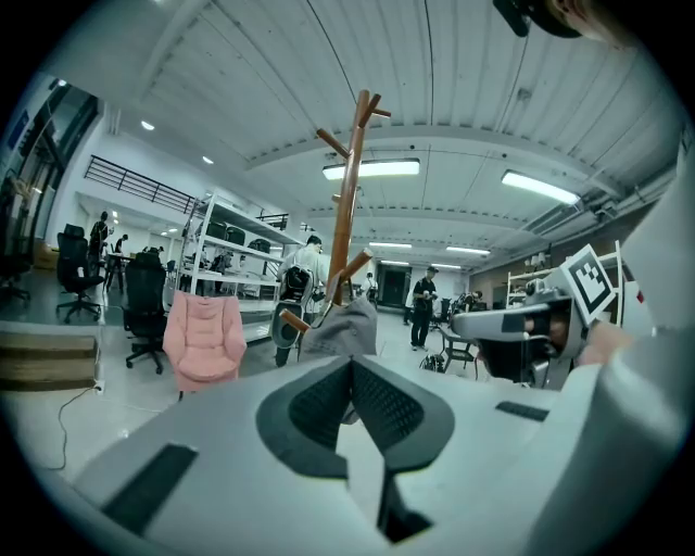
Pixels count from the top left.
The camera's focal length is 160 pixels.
What's the distance from my viewpoint to the surface at (x=299, y=293)?

1.53 m

What's the depth to the surface at (x=433, y=192)?

2.34 m

Is the separation between the surface at (x=483, y=231) and the camera under 5.8 m?

yes

